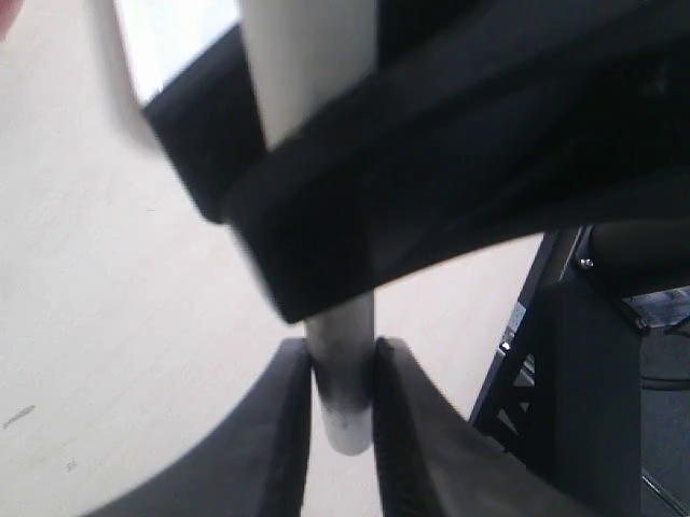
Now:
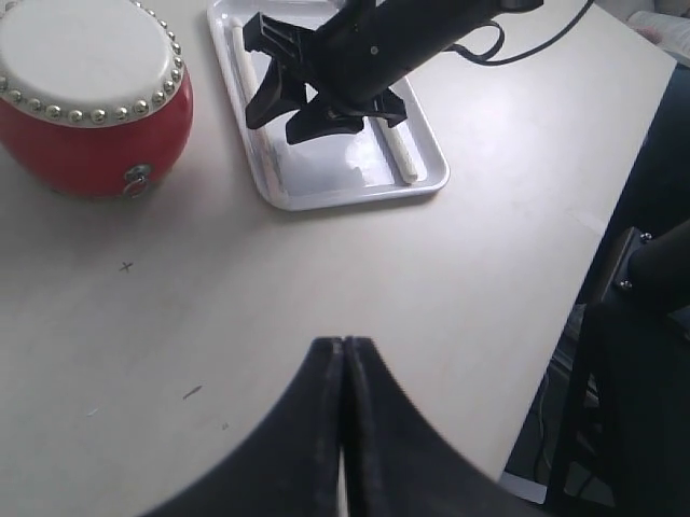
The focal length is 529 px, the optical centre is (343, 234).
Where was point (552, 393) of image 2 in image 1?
hidden
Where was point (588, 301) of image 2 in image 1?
[540, 281]
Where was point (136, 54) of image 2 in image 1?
out of view
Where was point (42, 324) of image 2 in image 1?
out of view
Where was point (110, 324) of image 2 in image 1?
out of view
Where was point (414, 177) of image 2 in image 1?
hidden
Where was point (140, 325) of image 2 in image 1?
out of view
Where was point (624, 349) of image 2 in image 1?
[574, 334]
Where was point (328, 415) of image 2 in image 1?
on the gripper
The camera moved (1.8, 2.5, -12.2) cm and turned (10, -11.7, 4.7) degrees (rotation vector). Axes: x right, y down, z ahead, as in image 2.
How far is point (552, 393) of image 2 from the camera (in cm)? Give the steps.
In image 1: hidden, so can't triangulate
Estimated depth ≈ 53.8 cm
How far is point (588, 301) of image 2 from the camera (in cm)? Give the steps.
In image 1: (540, 281)
Lens distortion: small
Without the rotation = (540, 281) rotated by (-10, 11.7, -4.7) degrees = (692, 364)
Disparity in x = 692 - 588 = 104 px
Pixels from centre = 692 - 343 = 349 px
Depth = (focal length · move right - pixels from centre · move ahead) / disparity = (529 · 1.8 - 349 · (-12.2)) / 104 = (952.2 - (-4257.8)) / 104 = 5210 / 104 = 50.1 cm
